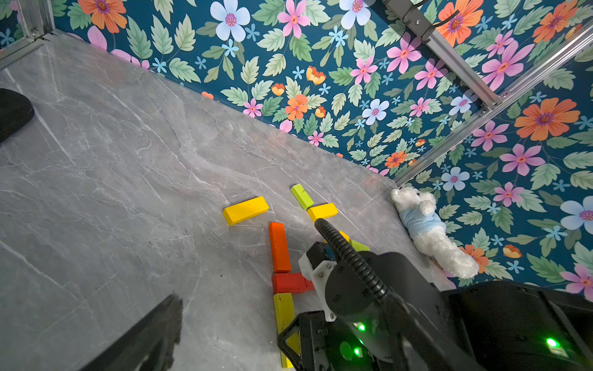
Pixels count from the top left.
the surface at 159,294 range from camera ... 26.6 centimetres.
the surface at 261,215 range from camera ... 42.7 centimetres.
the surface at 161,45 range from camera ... 49.4 centimetres.
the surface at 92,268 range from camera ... 24.7 centimetres.
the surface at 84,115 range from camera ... 35.3 centimetres.
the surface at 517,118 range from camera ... 64.4 centimetres.
